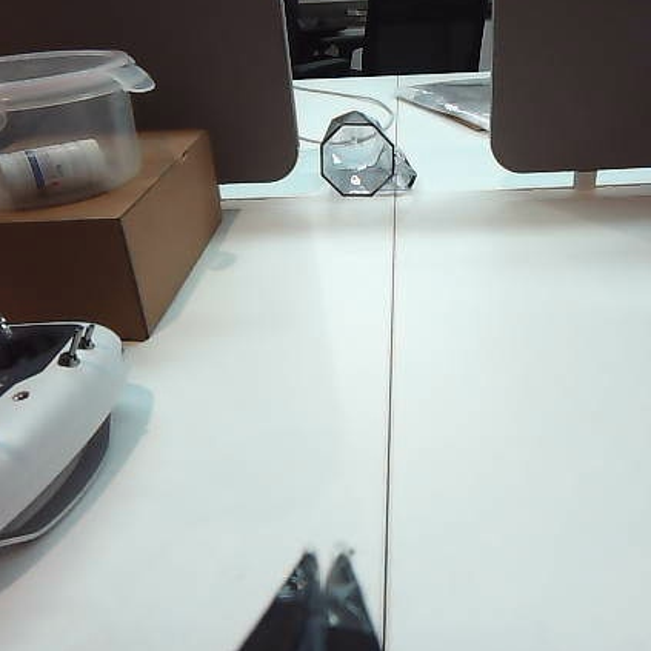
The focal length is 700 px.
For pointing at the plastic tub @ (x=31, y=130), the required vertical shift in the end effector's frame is down.
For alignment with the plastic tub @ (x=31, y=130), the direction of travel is left.
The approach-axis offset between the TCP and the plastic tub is 38 cm.
